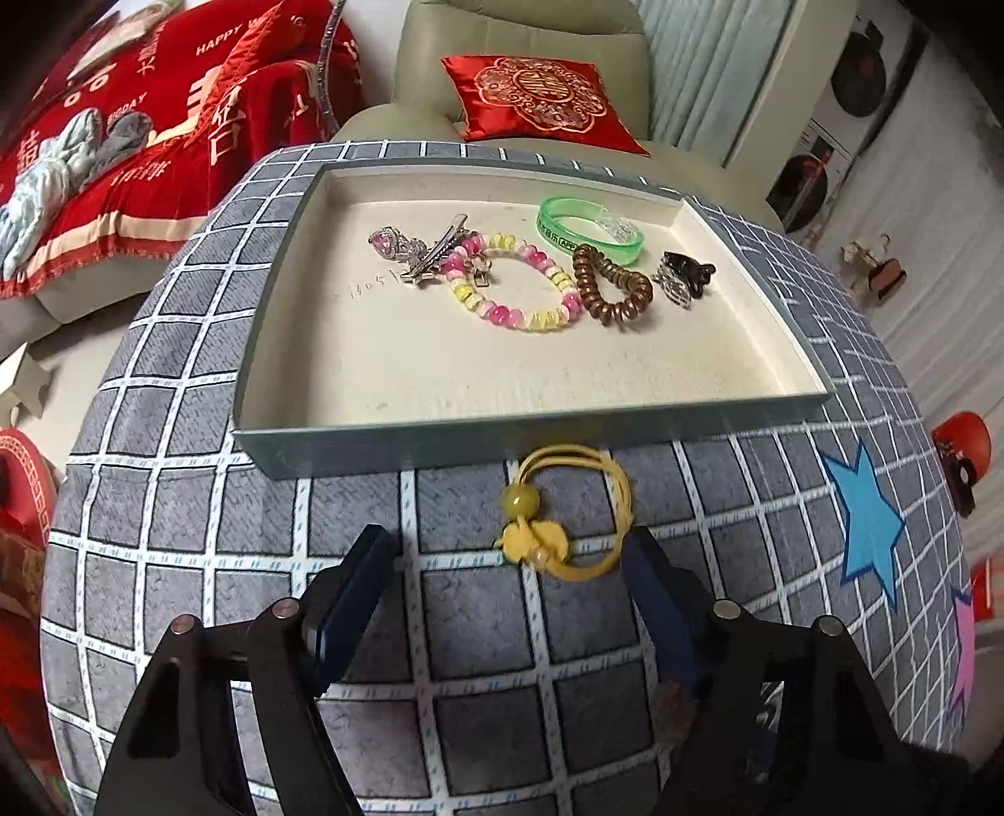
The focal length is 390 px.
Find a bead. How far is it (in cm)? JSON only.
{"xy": [521, 499], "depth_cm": 12.9}
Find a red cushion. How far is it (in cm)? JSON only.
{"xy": [531, 97], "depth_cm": 60.1}
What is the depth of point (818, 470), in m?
0.179
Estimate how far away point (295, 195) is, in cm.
22.0
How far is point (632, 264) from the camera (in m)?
0.234
